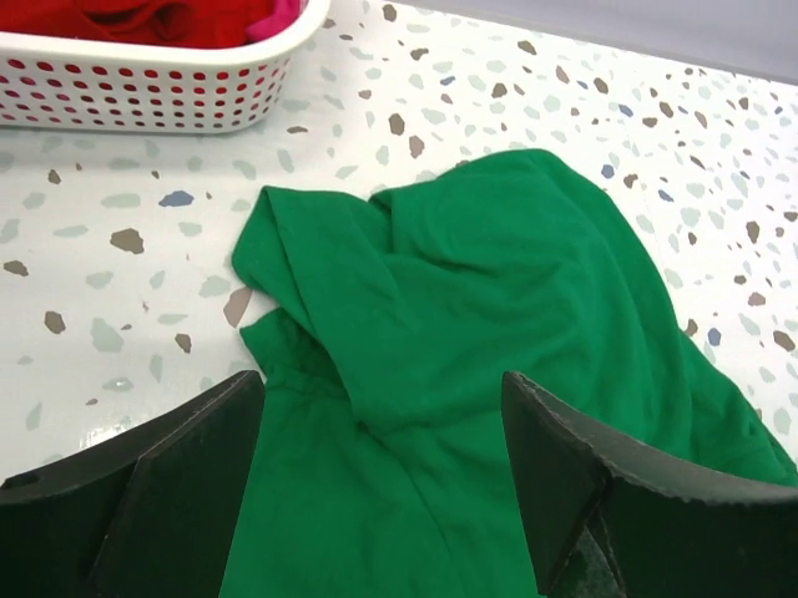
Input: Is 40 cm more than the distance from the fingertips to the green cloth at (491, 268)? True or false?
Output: true
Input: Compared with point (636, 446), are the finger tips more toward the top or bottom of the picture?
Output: The finger tips are closer to the top edge than point (636, 446).
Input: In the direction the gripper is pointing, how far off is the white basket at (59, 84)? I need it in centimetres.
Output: Roughly 16.7 cm.
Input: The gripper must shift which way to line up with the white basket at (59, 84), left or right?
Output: Pretty sure it's left.
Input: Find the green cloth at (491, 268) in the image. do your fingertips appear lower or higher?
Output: In the image, the fingertips appear lower than the green cloth at (491, 268).
